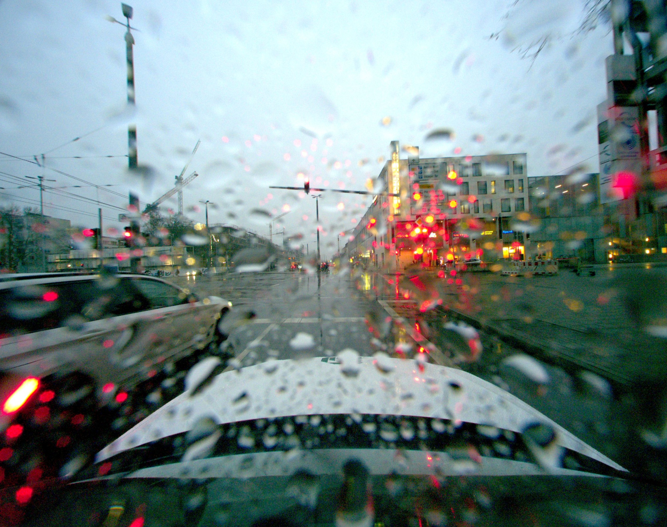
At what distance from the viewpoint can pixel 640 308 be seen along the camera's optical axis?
602 centimetres

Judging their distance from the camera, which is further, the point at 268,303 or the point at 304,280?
the point at 304,280

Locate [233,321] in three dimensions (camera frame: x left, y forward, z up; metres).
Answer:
(2.27, 5.42, -1.26)

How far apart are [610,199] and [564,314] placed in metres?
11.5

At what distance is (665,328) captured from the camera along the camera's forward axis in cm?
458

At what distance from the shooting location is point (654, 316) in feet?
17.6

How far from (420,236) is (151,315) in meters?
48.2

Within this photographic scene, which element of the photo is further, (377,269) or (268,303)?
(377,269)

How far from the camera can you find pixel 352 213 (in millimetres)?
59135

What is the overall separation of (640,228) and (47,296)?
86253 millimetres

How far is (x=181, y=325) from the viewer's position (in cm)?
358

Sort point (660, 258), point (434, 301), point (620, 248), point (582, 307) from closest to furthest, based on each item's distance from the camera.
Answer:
1. point (582, 307)
2. point (434, 301)
3. point (660, 258)
4. point (620, 248)

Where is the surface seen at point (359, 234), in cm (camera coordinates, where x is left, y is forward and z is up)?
(-501, 5962, 643)

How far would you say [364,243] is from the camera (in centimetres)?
5974

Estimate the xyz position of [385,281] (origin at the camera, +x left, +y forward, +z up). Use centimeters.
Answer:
(-1124, 5907, -457)

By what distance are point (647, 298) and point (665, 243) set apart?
6952cm

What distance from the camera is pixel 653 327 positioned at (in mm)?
4663

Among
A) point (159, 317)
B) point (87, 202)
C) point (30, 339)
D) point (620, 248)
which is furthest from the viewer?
point (620, 248)

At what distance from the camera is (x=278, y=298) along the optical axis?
11.0 m

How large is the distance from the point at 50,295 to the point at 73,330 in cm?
36

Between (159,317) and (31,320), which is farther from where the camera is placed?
(159,317)

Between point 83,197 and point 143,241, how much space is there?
3003 mm

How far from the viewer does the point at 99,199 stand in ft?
40.5
